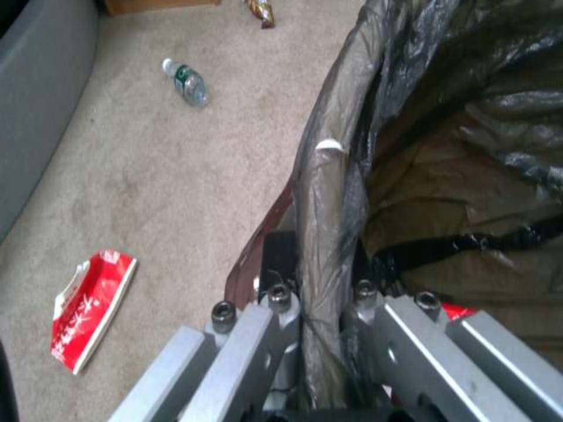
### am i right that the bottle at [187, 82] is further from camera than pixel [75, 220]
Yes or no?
yes

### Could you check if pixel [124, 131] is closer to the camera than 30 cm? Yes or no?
no

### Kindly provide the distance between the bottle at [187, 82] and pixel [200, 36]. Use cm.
It comes to 24.5 cm.

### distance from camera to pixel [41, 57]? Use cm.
67.1 cm.

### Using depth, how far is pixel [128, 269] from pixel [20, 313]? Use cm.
Roughly 20.3 cm.

